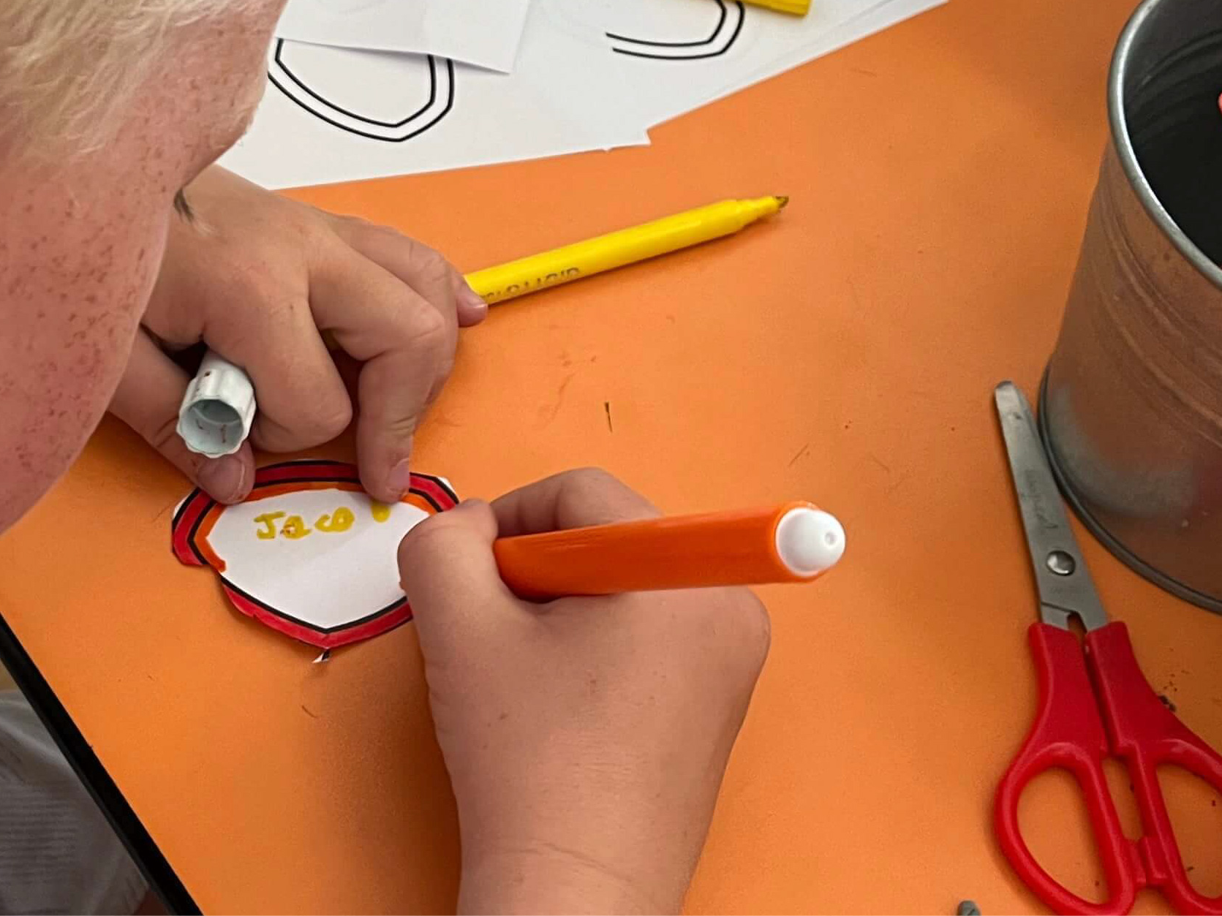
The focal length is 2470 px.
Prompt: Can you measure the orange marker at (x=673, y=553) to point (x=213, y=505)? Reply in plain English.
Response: It's about 0.176 meters.

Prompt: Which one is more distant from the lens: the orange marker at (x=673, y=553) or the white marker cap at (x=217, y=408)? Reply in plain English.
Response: Looks like the white marker cap.

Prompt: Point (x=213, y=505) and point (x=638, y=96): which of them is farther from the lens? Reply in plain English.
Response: Point (x=638, y=96), it's more distant.

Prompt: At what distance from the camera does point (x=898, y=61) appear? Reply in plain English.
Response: Depth: 0.911 meters.

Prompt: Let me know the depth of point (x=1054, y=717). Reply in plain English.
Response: Its depth is about 0.726 meters.

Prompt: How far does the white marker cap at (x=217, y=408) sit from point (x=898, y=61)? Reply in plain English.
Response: Around 0.301 meters.

